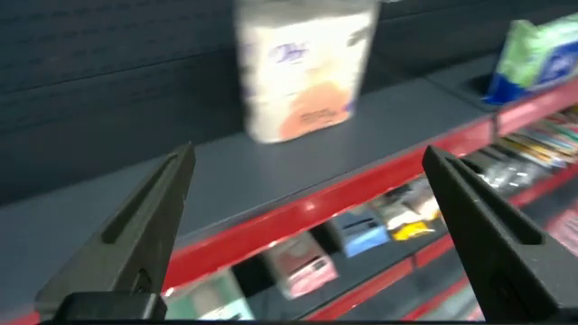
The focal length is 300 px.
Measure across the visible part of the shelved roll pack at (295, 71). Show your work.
Real span ≈ 15.7 cm
Edges: (240, 71), (363, 71)
Span in the image = 363 − 240 = 123 px
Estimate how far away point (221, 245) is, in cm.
32.4
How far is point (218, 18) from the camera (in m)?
0.495
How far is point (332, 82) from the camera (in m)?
0.368
